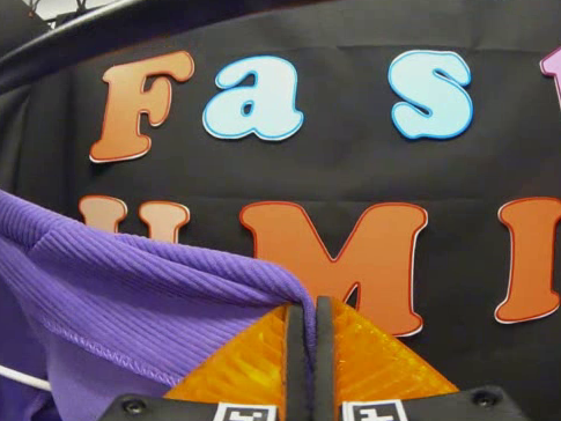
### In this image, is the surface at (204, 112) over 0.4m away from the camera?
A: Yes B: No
A

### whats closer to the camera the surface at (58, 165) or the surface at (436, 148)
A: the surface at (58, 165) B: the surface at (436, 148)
B

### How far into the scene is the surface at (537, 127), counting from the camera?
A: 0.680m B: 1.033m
A

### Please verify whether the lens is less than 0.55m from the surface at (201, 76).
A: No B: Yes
A

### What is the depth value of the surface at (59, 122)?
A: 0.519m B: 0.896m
B

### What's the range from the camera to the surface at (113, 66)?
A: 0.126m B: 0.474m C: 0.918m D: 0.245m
C

